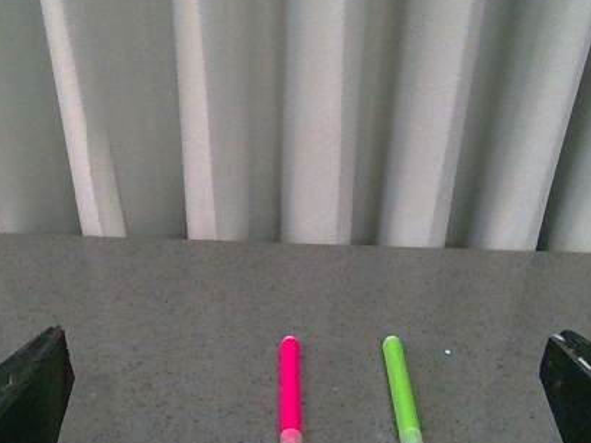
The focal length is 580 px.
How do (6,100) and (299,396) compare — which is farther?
(6,100)

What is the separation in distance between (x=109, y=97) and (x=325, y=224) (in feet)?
0.89

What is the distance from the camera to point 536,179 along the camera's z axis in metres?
0.61

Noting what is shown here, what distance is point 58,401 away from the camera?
0.306 feet

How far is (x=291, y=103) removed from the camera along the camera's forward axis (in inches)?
23.24

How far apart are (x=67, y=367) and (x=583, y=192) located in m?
0.64

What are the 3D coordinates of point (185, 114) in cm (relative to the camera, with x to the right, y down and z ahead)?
(-11.2, -10.9, 57.9)

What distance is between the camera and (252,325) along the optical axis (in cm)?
52.7

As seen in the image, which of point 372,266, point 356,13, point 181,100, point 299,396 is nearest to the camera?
point 299,396

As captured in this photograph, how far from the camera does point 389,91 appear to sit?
607mm

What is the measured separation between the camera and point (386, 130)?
62.8cm

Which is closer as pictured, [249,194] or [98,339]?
[98,339]

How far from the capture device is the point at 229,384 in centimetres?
46.0

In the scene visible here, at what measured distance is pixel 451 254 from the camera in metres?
0.64

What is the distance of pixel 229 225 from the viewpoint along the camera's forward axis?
0.66 m

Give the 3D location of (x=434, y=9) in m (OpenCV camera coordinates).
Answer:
(0.126, -0.195, 0.537)

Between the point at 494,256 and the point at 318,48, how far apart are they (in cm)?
29.6

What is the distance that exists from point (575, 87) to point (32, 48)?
542 mm

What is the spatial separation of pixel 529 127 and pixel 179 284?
1.255 ft

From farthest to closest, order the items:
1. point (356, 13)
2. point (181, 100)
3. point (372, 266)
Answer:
point (372, 266)
point (181, 100)
point (356, 13)

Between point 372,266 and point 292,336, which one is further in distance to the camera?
point 372,266

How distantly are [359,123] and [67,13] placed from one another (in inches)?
11.94

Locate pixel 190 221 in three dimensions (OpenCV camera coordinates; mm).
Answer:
(-122, 0, 657)
